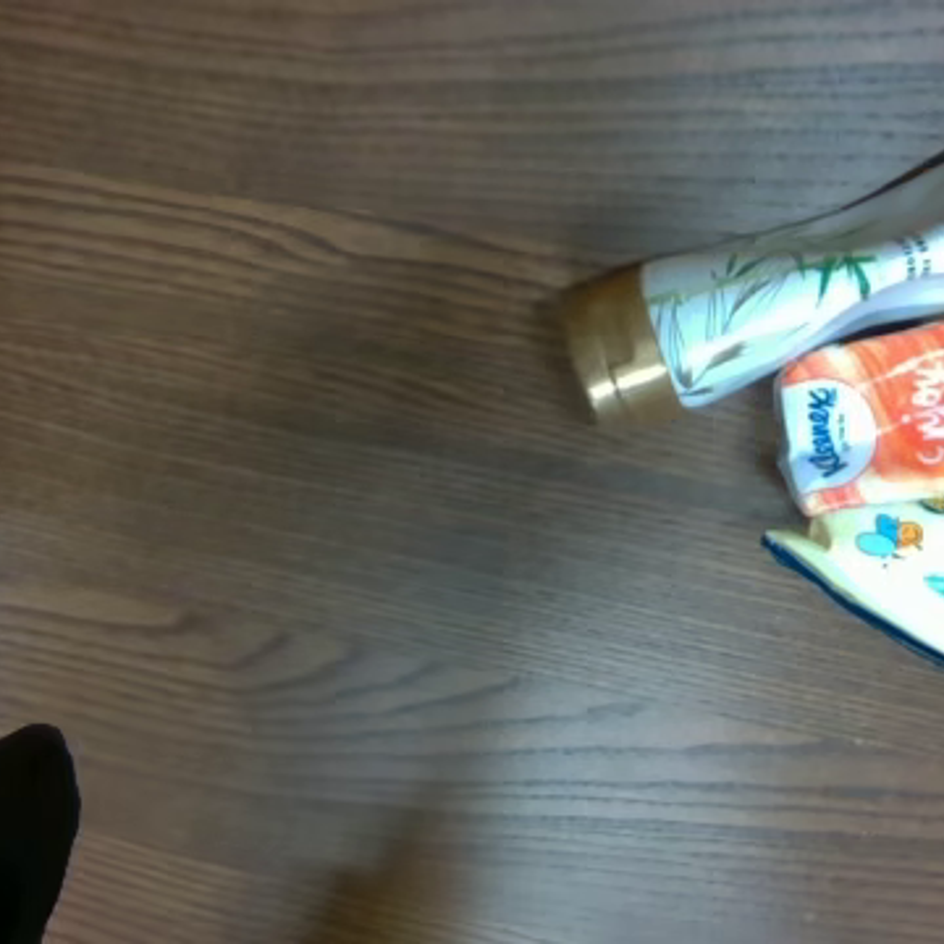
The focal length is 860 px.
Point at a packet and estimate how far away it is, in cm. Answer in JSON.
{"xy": [926, 407], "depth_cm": 24.6}
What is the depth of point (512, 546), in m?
0.318
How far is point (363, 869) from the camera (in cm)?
36.8
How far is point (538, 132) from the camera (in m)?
0.277
